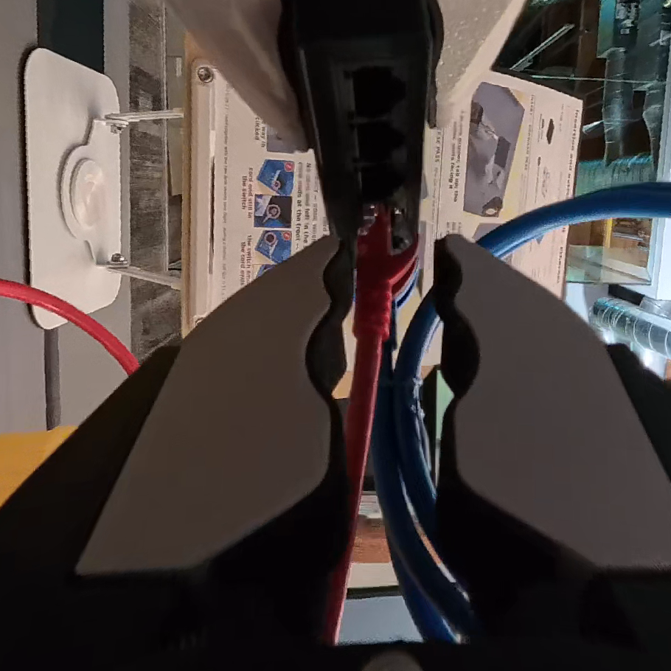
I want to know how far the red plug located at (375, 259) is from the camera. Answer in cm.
About 13.6 centimetres.

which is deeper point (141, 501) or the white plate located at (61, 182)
The white plate located at (61, 182).

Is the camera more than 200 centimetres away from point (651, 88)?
Yes.

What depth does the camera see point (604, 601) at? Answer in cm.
About 6.2 centimetres.

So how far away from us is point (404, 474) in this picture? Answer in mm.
About 135 millimetres.

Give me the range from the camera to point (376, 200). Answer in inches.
About 5.4 inches.

